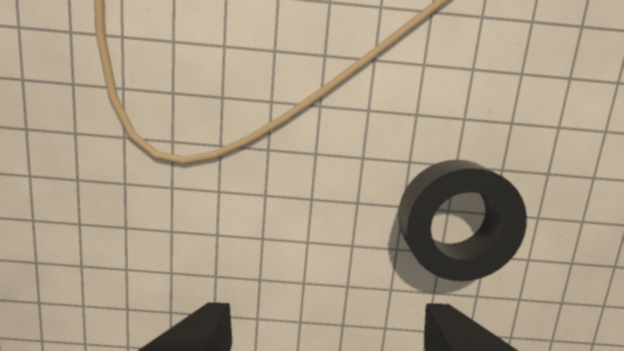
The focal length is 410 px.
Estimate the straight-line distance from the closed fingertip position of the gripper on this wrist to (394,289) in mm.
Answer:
105

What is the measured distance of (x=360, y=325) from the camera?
21.8cm

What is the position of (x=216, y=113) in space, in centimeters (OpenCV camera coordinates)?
(-4.4, -2.9, 19.1)

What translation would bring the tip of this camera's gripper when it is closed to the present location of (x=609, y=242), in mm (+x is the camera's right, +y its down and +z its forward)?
(146, -8, 91)

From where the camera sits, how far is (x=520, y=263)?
21.1 centimetres

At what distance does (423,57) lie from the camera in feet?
0.61

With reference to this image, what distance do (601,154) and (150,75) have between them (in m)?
0.21

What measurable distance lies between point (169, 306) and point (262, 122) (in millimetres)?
109

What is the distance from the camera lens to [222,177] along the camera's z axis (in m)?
0.20

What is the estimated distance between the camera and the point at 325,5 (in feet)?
0.59

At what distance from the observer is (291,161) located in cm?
19.7

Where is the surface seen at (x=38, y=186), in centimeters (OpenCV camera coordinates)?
(-13.2, 0.5, 19.9)

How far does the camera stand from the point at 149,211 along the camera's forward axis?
0.20 m

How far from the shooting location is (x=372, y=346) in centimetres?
22.1

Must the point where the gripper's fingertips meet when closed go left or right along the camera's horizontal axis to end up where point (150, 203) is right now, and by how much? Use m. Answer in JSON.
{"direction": "left", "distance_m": 0.083}

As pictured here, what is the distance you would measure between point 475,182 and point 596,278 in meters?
0.10

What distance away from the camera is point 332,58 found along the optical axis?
0.19 m

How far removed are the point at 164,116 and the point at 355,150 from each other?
0.298ft

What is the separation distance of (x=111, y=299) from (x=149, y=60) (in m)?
0.12

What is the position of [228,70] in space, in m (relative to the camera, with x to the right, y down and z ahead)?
(-0.038, -0.048, 0.187)

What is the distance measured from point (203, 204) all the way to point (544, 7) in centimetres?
18.0
